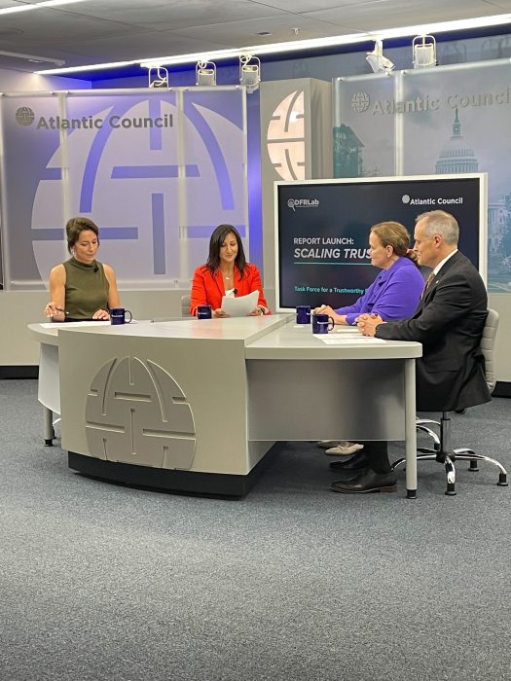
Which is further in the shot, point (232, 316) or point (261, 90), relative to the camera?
point (261, 90)

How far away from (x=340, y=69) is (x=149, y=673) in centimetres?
797

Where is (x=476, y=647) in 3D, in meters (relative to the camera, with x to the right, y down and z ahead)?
(0.70, 0.97, 2.97)

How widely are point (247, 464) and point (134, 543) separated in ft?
2.32

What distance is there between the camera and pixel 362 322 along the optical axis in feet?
15.8

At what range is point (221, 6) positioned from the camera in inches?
297

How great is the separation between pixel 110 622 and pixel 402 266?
273 centimetres

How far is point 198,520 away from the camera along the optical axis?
4.32m

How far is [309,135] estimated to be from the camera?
7410 mm

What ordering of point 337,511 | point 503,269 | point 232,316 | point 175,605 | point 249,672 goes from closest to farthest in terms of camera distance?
point 249,672 < point 175,605 < point 337,511 < point 232,316 < point 503,269

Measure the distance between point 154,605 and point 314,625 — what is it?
0.59 meters

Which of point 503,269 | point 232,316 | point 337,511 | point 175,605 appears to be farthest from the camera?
point 503,269

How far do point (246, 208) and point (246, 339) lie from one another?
12.2ft

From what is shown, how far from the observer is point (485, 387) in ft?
15.2

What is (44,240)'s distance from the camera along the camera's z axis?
326 inches

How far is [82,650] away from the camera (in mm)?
2996

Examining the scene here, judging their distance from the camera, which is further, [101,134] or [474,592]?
[101,134]

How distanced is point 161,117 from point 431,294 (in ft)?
13.5

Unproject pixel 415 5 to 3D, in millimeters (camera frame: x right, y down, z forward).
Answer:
(1300, -2731, 7621)

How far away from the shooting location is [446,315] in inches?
178

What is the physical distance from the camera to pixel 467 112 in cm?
706

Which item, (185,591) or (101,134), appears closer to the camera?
(185,591)

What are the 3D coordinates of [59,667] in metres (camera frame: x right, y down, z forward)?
(-0.60, 1.01, 2.88)
